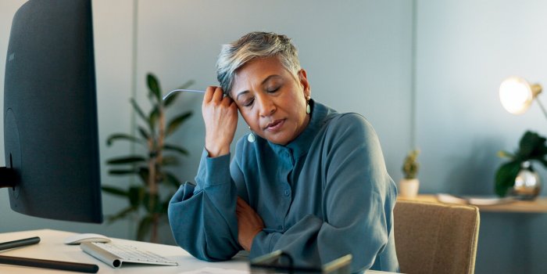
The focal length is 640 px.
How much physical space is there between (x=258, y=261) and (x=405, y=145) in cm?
323

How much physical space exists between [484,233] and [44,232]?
9.00 ft

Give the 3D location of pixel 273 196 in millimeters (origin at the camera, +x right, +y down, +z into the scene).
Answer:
(1, 168, 1816)

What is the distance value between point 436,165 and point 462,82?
0.55 metres

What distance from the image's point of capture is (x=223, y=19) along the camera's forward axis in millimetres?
4387

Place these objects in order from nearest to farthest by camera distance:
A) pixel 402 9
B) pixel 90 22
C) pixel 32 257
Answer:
pixel 90 22, pixel 32 257, pixel 402 9

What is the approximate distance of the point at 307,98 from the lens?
1.89 m

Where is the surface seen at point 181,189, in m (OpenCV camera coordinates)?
(-0.26, 0.15, 1.84)

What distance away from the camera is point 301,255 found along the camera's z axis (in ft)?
4.93

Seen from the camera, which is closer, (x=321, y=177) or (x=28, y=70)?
(x=28, y=70)

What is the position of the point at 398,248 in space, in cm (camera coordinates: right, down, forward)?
(36, 32, 188)

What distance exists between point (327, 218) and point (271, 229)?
24 cm

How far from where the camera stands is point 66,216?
1.35 meters

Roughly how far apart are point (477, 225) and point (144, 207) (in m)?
2.94

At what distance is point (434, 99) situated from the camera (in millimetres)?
4043

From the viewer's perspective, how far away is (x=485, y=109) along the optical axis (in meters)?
4.07

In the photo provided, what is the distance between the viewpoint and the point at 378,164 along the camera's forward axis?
1.62 meters

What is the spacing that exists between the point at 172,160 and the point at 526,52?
2.43m

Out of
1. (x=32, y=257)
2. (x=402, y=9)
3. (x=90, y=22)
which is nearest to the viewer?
(x=90, y=22)

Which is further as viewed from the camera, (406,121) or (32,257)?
(406,121)

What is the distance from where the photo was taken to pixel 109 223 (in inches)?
175

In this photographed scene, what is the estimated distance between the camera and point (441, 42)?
159 inches

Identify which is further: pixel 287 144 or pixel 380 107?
pixel 380 107
